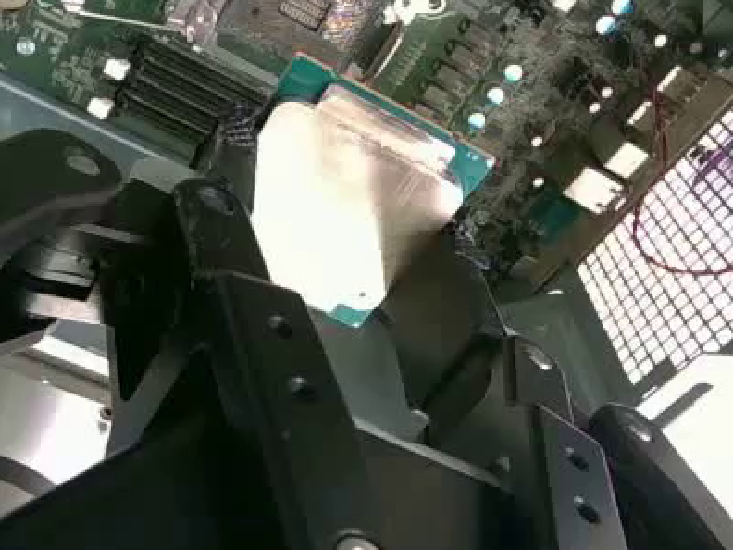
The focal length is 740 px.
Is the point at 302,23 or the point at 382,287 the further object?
the point at 302,23

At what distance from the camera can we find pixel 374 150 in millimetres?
145

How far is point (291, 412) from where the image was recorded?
0.07 m

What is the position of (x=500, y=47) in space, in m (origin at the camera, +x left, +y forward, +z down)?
(-0.058, 0.322, -0.099)

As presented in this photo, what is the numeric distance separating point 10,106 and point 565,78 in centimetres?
24.4

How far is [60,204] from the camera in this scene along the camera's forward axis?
0.09 metres

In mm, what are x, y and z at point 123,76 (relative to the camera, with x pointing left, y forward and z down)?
(103, 299, -84)

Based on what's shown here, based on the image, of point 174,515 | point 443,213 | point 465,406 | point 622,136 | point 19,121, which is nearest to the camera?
point 174,515

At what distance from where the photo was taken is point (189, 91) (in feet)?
1.05

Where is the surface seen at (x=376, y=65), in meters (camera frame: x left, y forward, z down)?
(-0.004, 0.318, -0.091)

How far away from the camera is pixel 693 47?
316mm

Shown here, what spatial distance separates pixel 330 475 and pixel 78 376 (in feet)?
0.57

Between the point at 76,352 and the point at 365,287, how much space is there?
108 mm

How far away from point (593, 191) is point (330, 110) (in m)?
0.22

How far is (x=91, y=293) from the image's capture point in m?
0.10

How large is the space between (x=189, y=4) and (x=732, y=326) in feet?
0.78

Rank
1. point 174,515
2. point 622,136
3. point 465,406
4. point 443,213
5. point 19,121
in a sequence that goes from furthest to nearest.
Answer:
point 622,136 > point 19,121 > point 443,213 > point 465,406 > point 174,515

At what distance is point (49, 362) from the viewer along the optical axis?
0.714 feet

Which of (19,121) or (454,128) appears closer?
(19,121)

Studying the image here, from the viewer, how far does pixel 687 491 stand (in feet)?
0.34

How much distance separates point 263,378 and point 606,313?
271mm

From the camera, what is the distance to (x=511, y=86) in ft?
1.09
